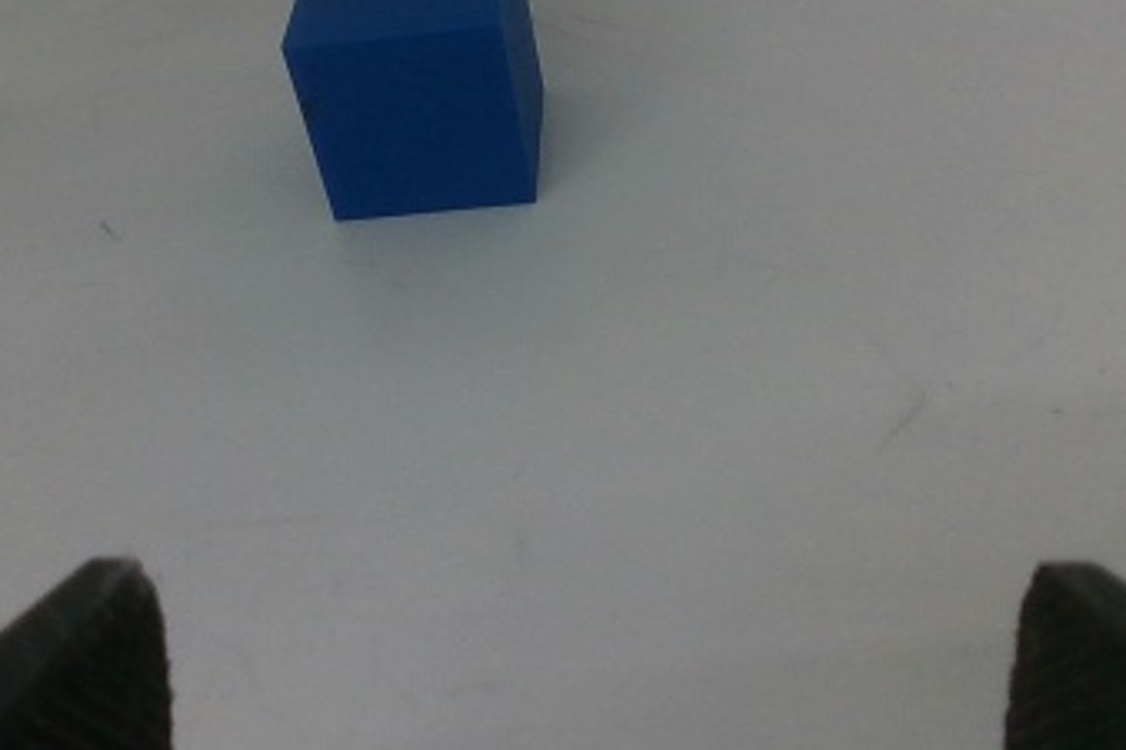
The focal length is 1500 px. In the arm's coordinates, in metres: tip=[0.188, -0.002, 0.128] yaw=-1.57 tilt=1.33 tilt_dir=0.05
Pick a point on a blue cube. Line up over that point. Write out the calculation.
Blue cube: pixel (411, 48)
Going straight down, the gripper lands: below the picture
Error right in the picture: about -0.038 m
Error up in the picture: about 0.223 m
Picture right, in the arm's axes = (cos(yaw), sin(yaw)) = (cos(-1.57), sin(-1.57)) = (0.001, -1.000)
Picture up, in the arm's axes = (-sin(yaw), cos(yaw)) = (1.000, 0.001)
Move = error right * picture right + error up * picture up = -0.038 * (0.001, -1.000) + 0.223 * (1.000, 0.001) = (0.223, 0.038) m
Target = tip + move = (0.188, -0.002) + (0.223, 0.038) = (0.411, 0.036) m
Length of the move = sqrt(0.223^2 + 0.038^2) = 0.226 m
Lined up before moving (within 0.02 m)? 0.226 >= 0.02, so no
